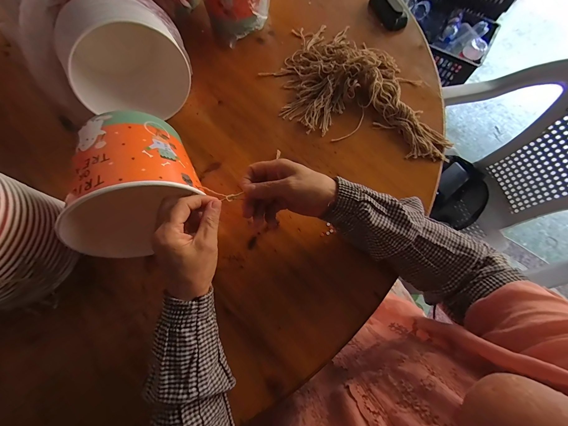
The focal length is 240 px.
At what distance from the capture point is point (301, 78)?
48.1 centimetres

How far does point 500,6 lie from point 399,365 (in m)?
1.813

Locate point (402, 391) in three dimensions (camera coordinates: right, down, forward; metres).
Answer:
(0.124, 0.186, 0.254)

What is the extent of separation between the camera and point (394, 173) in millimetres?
419

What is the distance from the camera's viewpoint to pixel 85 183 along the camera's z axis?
0.789 feet

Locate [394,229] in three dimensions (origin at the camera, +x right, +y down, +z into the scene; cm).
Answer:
(13.4, 2.1, 29.4)

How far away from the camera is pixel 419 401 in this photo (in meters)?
0.235

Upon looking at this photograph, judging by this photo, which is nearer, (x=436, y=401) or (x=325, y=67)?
(x=436, y=401)

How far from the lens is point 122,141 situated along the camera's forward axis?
0.272 metres

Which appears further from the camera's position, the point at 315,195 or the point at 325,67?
the point at 325,67

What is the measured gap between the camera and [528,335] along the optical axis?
0.716 feet

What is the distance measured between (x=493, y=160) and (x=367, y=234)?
0.764 metres

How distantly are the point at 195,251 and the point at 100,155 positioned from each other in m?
0.145

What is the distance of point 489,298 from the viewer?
0.268m

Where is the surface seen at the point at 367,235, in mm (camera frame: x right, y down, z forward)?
(110, 29, 319)

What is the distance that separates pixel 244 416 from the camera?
0.298 meters

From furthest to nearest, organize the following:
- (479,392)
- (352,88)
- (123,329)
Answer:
1. (352,88)
2. (123,329)
3. (479,392)

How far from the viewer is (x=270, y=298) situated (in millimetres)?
349

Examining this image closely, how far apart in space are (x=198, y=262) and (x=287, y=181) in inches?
5.12

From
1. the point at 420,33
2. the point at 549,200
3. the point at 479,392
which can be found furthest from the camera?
the point at 549,200

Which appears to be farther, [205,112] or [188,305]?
[205,112]

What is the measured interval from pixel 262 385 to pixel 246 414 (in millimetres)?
35

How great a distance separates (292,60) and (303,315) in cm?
48.1
